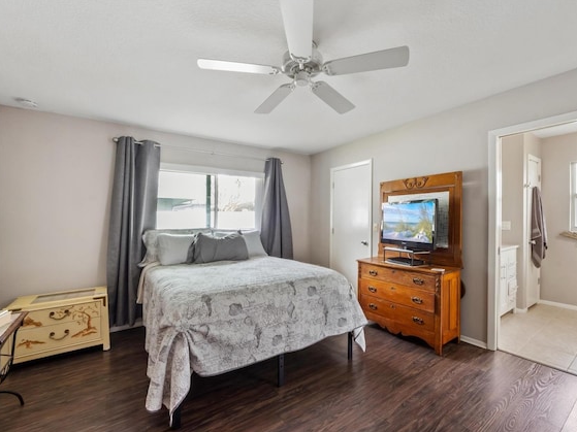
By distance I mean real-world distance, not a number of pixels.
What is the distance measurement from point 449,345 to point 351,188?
7.73ft

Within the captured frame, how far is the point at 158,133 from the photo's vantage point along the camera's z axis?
3.68 metres

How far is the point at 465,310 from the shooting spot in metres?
2.73

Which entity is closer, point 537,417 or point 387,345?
point 537,417

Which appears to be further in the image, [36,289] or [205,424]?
[36,289]

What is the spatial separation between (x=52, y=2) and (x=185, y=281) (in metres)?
1.87

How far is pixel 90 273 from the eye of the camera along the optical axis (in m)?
3.29

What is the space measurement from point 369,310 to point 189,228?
2.58m

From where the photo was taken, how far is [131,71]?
7.30ft

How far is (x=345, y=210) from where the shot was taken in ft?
14.0

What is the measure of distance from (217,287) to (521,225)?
396 cm

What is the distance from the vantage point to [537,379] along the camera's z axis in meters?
2.05

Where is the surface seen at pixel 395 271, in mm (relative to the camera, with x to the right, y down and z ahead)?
(1139, 586, 2840)

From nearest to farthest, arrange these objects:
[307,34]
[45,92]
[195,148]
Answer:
[307,34], [45,92], [195,148]

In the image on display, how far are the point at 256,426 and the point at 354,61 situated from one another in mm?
2280

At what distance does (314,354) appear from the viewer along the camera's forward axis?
2622 millimetres

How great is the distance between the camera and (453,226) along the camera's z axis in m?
2.79

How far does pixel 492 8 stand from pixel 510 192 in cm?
300

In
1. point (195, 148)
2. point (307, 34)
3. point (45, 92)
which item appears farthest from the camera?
point (195, 148)

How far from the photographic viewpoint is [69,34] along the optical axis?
1.80m

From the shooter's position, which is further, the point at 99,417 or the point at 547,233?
the point at 547,233

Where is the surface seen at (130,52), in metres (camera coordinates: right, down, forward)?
(-1.08, -1.13, 1.97)

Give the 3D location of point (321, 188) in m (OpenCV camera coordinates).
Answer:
(0.59, -0.48, 4.75)
